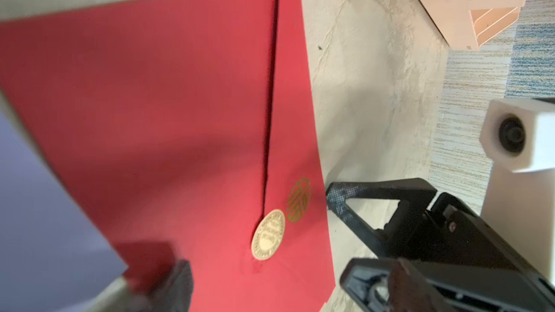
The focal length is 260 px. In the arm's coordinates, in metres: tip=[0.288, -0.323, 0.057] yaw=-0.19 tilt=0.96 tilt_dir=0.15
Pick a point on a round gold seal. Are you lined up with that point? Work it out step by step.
Round gold seal: pixel (268, 240)
Spot straight below the gripper: (230, 236)
Offset right in the image ≈ 0.023 m
Offset up in the image ≈ -0.015 m
Image right, in the arm's axes = (cos(yaw), sin(yaw)) = (cos(-0.19), sin(-0.19)) = (0.982, -0.189)
Image up, in the arm's axes = (-sin(yaw), cos(yaw)) = (0.189, 0.982)
Move = offset right · image right + offset up · image up = 0.023 · (0.982, -0.189) + (-0.015) · (0.189, 0.982) = (0.020, -0.019) m
Goal = tip + move = (0.288, -0.323) + (0.020, -0.019) = (0.308, -0.342) m
Distance to move = √(0.020² + (-0.019)²) = 0.028 m
Lined up (within 0.02 m)? 0.028 ≥ 0.02, so no
